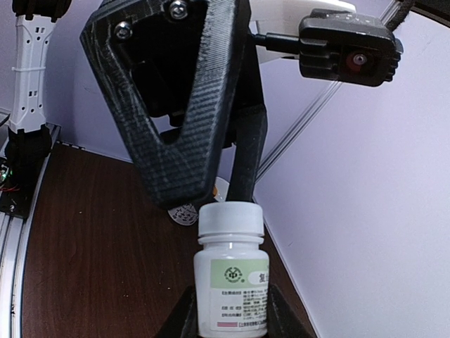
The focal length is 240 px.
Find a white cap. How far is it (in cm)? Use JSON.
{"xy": [227, 217], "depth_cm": 8.2}
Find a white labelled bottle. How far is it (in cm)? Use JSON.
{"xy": [230, 265], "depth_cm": 7.3}
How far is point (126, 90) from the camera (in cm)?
6.5
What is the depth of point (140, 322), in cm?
34.9
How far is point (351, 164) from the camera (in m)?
0.670
